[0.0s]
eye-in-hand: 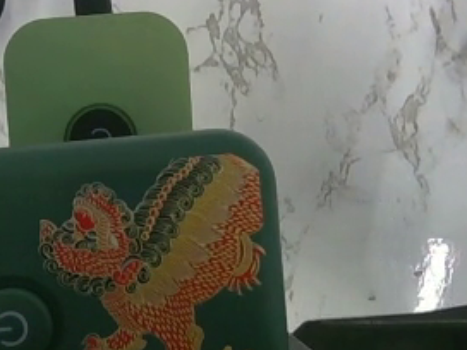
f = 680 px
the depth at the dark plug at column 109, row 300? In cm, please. 10 cm
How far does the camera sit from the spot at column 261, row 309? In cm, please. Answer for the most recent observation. 11 cm
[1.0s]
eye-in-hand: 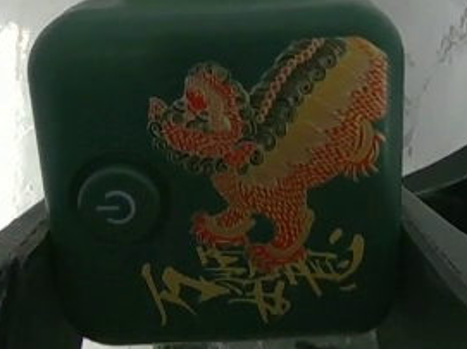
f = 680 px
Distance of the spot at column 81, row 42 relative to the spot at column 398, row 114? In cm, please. 5 cm
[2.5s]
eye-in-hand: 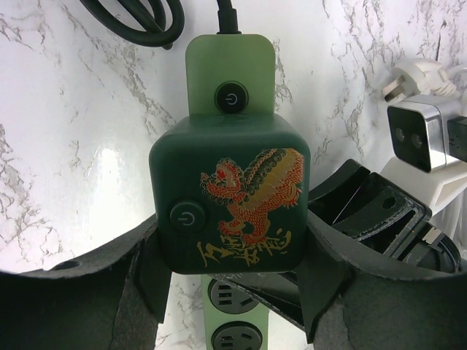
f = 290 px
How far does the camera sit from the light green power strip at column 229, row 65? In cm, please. 14 cm
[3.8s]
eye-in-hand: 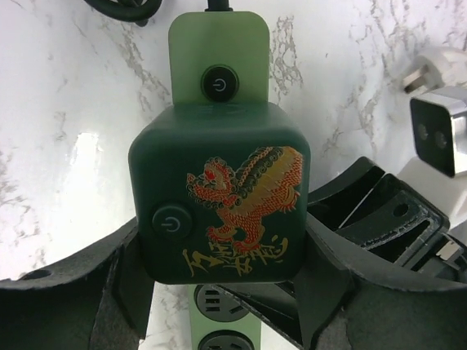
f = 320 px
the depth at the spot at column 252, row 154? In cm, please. 10 cm
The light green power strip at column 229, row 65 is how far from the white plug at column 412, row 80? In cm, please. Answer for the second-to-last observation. 16 cm
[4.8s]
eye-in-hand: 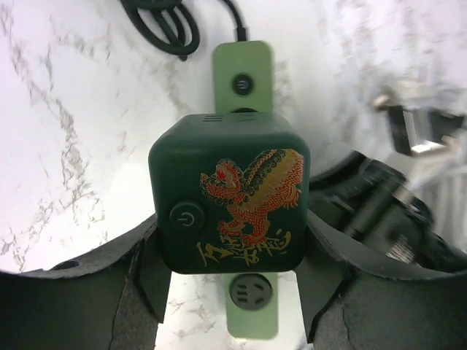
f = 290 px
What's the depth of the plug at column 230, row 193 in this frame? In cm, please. 10 cm
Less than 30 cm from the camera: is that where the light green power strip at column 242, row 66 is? Yes
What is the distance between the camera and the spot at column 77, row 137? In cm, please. 25 cm
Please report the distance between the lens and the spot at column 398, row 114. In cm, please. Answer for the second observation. 10 cm
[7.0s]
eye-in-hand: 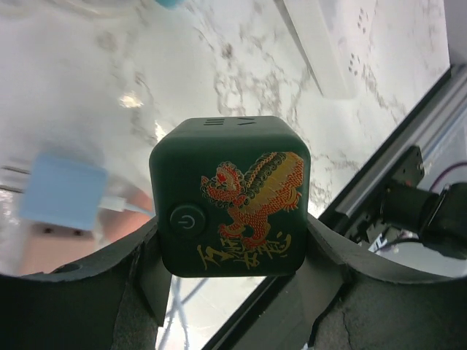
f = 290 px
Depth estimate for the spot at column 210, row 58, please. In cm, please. 24 cm
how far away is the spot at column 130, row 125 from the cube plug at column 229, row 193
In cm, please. 15 cm
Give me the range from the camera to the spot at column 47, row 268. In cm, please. 18 cm
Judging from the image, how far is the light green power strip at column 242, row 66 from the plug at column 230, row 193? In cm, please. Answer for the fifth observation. 14 cm
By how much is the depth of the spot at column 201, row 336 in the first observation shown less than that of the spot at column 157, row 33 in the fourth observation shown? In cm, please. 10 cm
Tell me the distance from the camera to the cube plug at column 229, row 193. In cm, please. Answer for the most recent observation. 10 cm
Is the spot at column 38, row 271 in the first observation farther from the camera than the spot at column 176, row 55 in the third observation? No
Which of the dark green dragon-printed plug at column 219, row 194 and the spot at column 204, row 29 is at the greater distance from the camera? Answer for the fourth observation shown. The spot at column 204, row 29
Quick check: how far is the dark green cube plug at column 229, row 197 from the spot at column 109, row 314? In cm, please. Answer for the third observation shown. 5 cm
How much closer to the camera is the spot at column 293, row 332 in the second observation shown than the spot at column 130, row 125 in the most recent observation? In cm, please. 10 cm
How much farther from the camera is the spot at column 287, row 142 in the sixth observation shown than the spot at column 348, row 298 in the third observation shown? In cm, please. 2 cm
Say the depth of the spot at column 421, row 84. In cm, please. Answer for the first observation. 29 cm
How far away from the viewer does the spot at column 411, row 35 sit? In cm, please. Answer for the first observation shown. 29 cm
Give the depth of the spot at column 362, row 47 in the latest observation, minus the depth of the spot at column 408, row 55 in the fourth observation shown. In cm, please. 4 cm
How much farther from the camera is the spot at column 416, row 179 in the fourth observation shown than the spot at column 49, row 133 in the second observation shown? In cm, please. 9 cm
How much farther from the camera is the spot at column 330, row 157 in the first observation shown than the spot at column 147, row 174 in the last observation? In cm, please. 5 cm
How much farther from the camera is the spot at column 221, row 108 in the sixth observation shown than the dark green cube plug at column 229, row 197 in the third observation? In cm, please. 15 cm
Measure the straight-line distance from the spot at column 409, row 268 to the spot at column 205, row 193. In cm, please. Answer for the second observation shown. 4 cm
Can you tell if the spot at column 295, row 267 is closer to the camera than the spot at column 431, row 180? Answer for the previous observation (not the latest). Yes
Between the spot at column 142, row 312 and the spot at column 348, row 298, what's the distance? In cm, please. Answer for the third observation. 6 cm
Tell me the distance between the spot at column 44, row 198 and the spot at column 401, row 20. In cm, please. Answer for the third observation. 31 cm
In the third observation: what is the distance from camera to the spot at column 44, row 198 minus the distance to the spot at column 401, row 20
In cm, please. -4 cm
